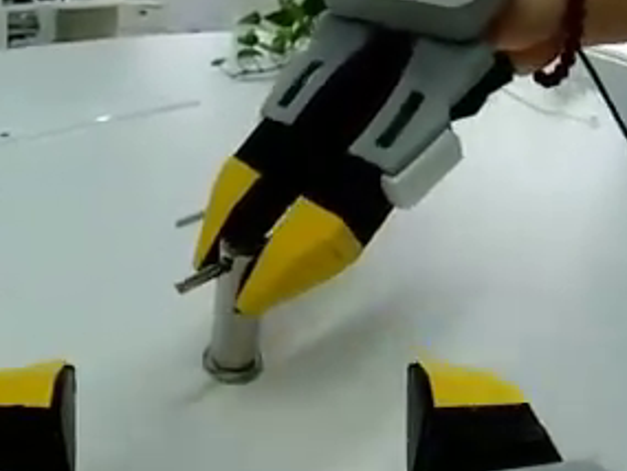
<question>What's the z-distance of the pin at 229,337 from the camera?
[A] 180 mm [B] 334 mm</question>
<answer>A</answer>
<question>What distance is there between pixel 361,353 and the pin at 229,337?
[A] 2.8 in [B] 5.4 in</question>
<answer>A</answer>
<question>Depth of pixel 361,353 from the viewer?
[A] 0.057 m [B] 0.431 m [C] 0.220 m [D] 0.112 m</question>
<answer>C</answer>
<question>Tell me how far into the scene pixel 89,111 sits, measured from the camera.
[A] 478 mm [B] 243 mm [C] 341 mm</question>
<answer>A</answer>
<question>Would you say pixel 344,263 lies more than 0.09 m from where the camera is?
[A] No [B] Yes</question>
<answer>B</answer>
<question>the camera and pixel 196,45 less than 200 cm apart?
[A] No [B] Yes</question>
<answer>B</answer>
